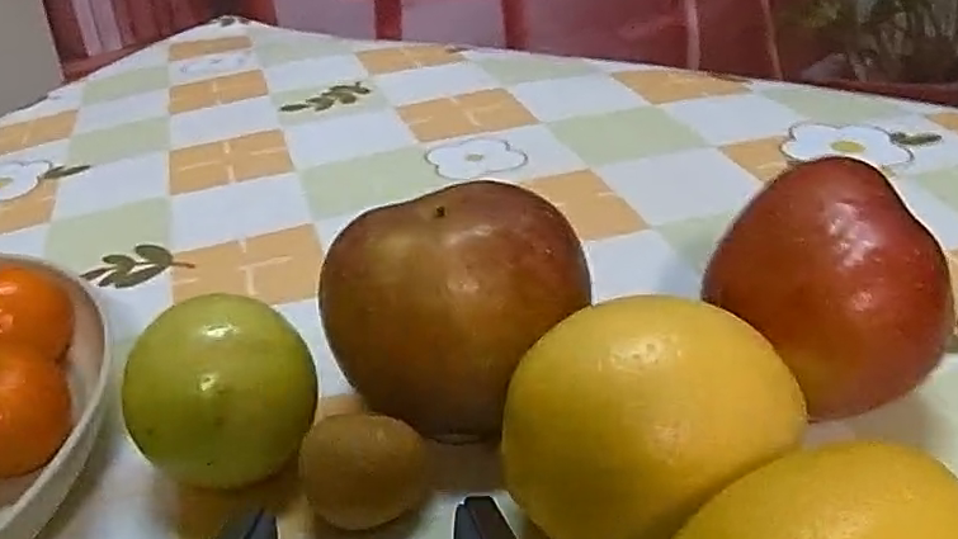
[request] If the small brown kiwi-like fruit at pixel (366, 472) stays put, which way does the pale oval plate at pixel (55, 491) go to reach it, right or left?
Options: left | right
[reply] right
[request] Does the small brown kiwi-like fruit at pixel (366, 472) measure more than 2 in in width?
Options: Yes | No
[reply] No
